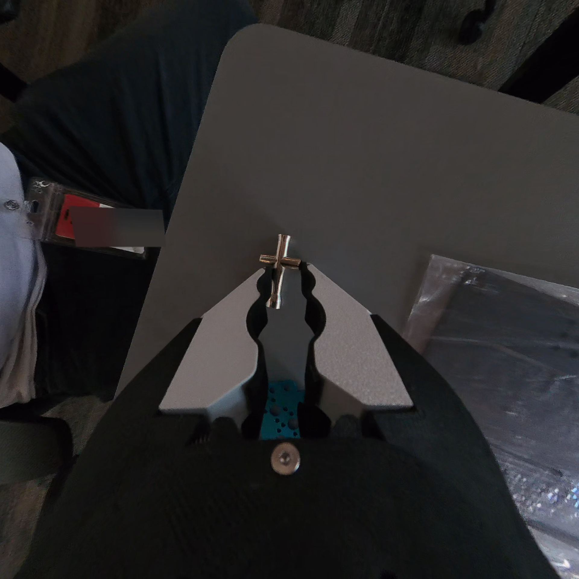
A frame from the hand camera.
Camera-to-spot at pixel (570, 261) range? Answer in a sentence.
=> In camera coordinates, the spot at pixel (570, 261) has a depth of 13.6 centimeters.
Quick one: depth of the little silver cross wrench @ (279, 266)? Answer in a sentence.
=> From the viewpoint of this photo, the little silver cross wrench @ (279, 266) is 14.9 centimeters away.
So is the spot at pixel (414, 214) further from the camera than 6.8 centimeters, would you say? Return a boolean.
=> true
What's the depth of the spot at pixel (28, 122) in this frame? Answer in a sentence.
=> The distance between the lens and the spot at pixel (28, 122) is 29.8 centimeters.
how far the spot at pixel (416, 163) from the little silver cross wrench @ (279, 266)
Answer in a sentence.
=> The distance of the spot at pixel (416, 163) from the little silver cross wrench @ (279, 266) is about 10.1 centimeters.
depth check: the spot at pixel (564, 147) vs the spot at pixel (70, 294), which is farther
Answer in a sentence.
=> Of the pair the spot at pixel (564, 147) and the spot at pixel (70, 294), the one farther out is the spot at pixel (70, 294).
